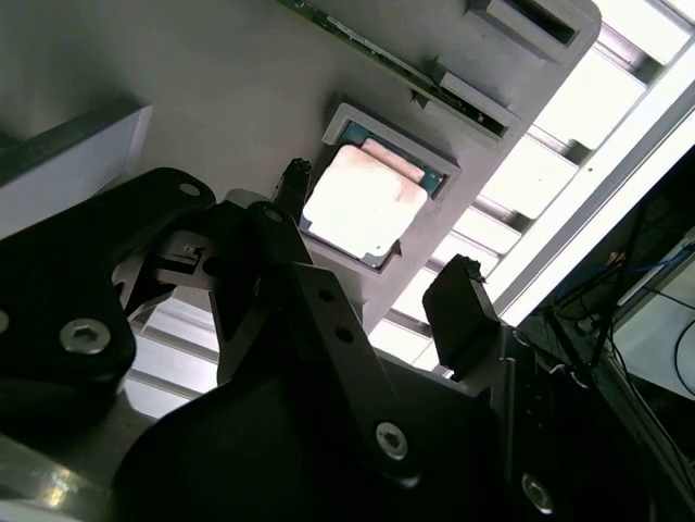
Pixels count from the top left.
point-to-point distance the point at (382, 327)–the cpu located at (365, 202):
93mm
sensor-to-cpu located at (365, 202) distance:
182mm
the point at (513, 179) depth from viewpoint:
200mm
